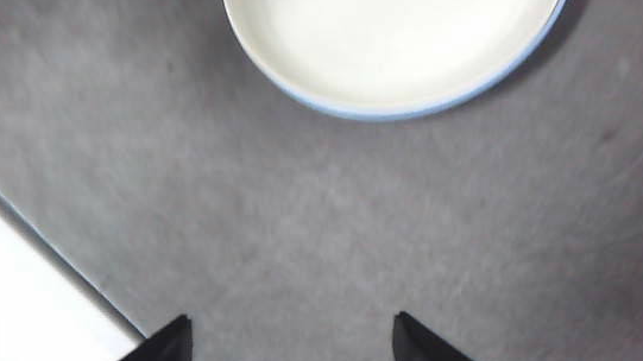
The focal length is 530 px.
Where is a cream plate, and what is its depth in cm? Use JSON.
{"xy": [399, 4], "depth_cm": 32.9}
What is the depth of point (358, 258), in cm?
31.3
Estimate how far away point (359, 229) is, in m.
0.317
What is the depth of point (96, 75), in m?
0.398
